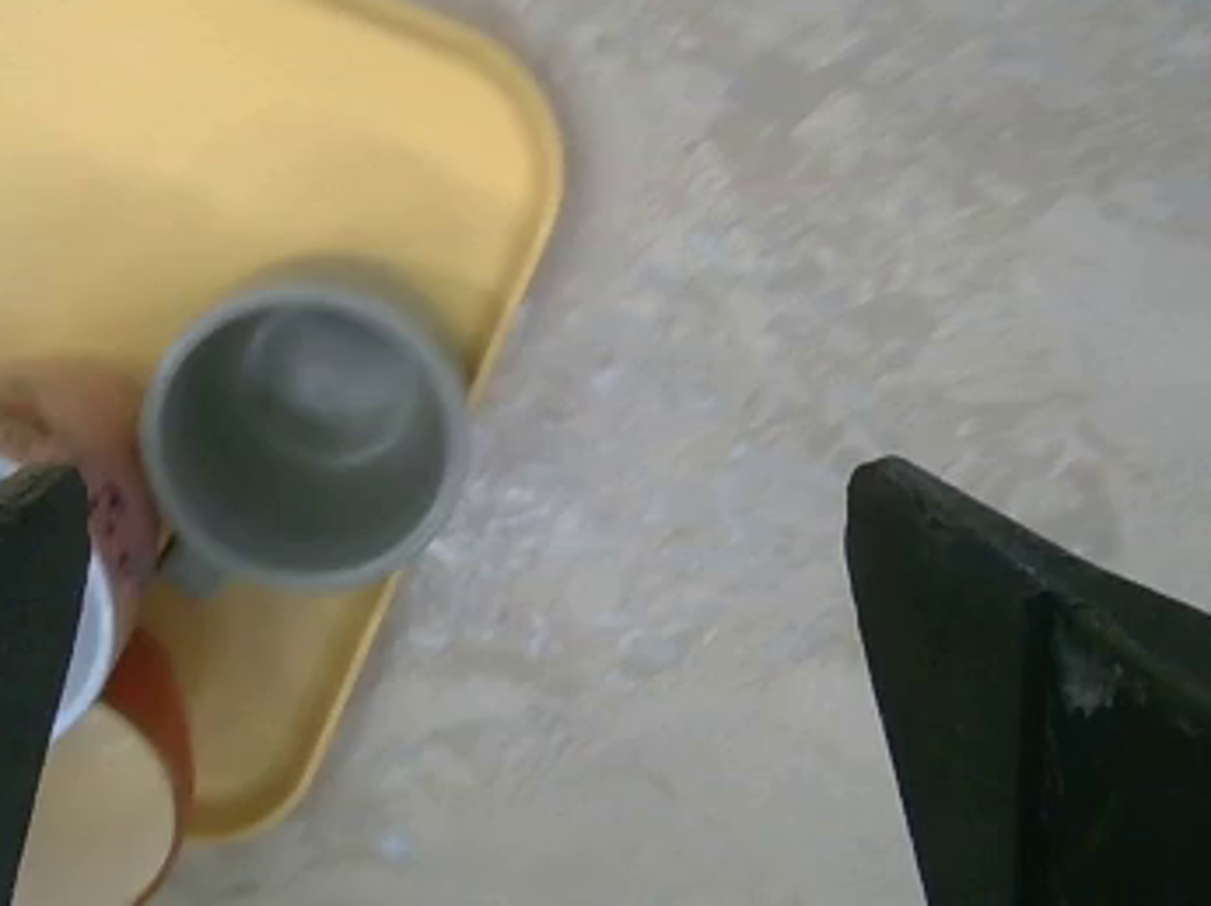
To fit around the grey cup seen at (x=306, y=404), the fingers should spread 6.6 centimetres.
